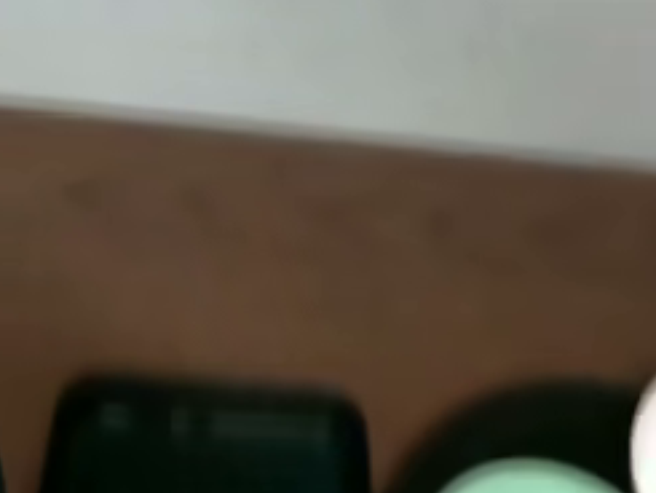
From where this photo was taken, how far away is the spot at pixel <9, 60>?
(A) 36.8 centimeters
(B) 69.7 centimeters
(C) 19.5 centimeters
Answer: (B) 69.7 centimeters
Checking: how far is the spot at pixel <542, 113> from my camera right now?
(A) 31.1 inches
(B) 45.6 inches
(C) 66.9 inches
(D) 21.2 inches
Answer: (A) 31.1 inches
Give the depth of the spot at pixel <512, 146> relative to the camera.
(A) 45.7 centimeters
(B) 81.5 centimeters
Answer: (B) 81.5 centimeters
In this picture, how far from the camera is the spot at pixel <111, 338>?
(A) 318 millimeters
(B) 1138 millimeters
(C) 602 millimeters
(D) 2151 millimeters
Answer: (C) 602 millimeters
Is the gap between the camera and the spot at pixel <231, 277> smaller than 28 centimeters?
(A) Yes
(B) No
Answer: (B) No
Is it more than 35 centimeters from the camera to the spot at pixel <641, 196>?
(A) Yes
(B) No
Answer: (A) Yes
